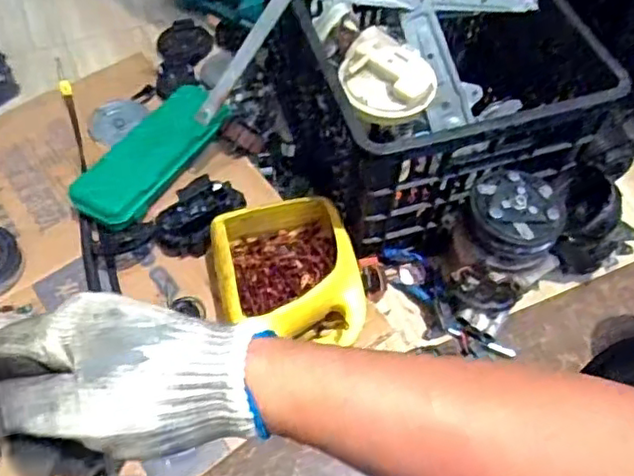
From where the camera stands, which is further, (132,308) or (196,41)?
(196,41)

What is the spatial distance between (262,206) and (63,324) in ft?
2.02

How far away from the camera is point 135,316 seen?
0.28 meters

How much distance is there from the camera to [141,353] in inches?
10.72

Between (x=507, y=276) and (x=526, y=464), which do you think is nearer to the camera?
(x=526, y=464)

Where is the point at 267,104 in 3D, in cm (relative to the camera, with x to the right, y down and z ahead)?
(-8.3, -22.4, 105.4)

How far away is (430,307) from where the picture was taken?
868mm

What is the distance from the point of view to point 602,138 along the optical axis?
848 millimetres

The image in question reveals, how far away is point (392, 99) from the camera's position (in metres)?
0.76

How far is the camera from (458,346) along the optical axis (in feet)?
2.77

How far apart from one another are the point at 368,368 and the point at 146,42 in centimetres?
106.3

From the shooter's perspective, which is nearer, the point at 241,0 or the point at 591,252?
the point at 591,252

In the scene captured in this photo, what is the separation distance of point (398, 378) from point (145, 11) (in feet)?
3.85

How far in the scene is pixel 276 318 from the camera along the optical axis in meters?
0.77

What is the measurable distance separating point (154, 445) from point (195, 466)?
0.54 m

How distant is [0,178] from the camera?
99.7cm

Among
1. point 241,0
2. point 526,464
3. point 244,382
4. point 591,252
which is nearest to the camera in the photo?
point 526,464

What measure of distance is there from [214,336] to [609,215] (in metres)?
0.66

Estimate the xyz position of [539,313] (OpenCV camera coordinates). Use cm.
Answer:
(31.5, 10.7, 89.0)

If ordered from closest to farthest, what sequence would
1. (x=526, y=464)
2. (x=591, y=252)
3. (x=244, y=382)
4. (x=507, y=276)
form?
(x=526, y=464) → (x=244, y=382) → (x=507, y=276) → (x=591, y=252)

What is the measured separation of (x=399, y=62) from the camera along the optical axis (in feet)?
2.51

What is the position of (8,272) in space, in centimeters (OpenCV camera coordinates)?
(-43.9, 4.9, 89.4)

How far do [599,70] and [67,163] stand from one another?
789 mm
